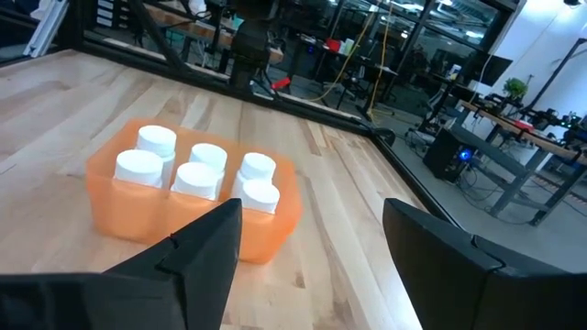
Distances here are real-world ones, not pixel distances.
> Please determine how far apart the spot at pixel column 46, row 123 and the spot at pixel column 117, row 135 are.
Approx. 0.18 metres.
> Give the depth of the spot at pixel column 117, row 135 relative to the camera.
Approx. 0.28 metres.
> Find the depth of the spot at pixel column 584, row 64.
Approx. 3.48 metres.
> please estimate depth for the spot at pixel column 100, row 216
Approx. 0.25 metres.
> Estimate the distance from the camera to the spot at pixel column 315, row 29.
Approx. 3.58 metres.
> Is it the spot at pixel column 513, row 161 or the spot at pixel column 536, row 16 that's closer to the camera?
The spot at pixel column 513, row 161.
